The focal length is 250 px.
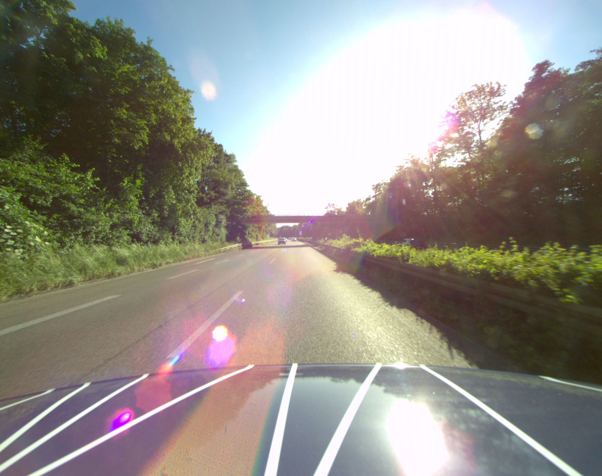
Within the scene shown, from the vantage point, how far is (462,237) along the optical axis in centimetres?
3053

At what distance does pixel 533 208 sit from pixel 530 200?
84cm

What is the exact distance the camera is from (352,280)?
9298 millimetres

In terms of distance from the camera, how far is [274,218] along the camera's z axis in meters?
52.8

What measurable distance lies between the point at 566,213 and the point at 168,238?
109 ft

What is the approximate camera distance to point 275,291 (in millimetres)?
7696

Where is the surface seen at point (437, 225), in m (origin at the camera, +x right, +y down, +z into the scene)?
(20.05, -1.76, 36.86)

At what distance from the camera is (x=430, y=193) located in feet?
146

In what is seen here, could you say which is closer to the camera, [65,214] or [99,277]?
[99,277]

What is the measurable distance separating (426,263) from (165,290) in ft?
26.7

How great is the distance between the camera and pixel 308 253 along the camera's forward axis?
80.8ft

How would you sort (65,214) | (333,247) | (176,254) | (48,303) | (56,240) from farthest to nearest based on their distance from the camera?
(333,247)
(176,254)
(65,214)
(56,240)
(48,303)

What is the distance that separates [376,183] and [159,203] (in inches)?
2426

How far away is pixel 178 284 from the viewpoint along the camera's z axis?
9.46 meters

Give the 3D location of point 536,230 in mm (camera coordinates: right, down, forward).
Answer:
(22165, -683, 23887)

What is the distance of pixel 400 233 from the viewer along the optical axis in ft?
161

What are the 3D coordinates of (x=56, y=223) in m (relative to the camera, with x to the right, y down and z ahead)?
(-11.78, -0.69, 11.72)

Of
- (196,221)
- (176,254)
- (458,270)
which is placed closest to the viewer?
(458,270)

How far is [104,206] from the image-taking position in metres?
14.8

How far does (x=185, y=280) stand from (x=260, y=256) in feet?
40.4

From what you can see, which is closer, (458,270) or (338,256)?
(458,270)

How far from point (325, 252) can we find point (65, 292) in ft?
60.6

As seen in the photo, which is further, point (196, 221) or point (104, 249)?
point (196, 221)
